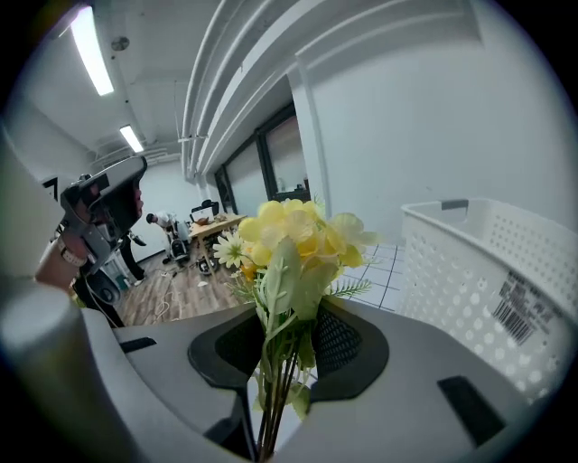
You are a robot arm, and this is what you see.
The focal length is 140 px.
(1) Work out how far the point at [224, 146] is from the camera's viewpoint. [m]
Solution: 1.74 m.
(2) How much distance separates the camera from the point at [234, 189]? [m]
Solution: 2.77 m.
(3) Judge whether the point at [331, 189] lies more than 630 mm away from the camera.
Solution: Yes.
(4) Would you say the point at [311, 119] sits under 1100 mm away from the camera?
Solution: Yes.
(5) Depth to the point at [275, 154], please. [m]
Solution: 1.46 m.
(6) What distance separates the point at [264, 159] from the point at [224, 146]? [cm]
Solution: 81 cm.
